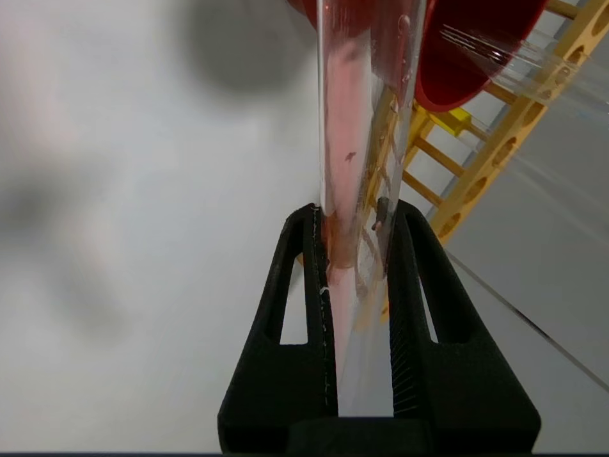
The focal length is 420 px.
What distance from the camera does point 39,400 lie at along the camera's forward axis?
0.865ft

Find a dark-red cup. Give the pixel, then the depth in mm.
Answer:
[470,56], 173 mm

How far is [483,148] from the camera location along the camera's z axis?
0.825 ft

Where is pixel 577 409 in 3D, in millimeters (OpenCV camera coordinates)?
(278, 184, 408)

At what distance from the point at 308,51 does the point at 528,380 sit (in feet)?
1.361

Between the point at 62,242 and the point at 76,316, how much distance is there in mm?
60

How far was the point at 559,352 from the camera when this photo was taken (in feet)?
1.373

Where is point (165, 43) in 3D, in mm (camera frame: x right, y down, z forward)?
(-56, -75, 172)

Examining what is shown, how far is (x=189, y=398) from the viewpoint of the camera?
0.411 m

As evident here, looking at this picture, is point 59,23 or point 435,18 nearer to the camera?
point 59,23

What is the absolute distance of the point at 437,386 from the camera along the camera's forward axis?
7.8cm

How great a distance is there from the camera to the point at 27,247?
190 millimetres

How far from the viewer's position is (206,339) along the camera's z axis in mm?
357

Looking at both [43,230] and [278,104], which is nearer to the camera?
[43,230]

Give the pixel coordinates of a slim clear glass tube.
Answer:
(363,112)

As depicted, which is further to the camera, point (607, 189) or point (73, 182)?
point (607, 189)

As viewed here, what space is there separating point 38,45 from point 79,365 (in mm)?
202

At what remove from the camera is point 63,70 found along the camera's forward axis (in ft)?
0.506

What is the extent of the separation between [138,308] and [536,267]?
387mm
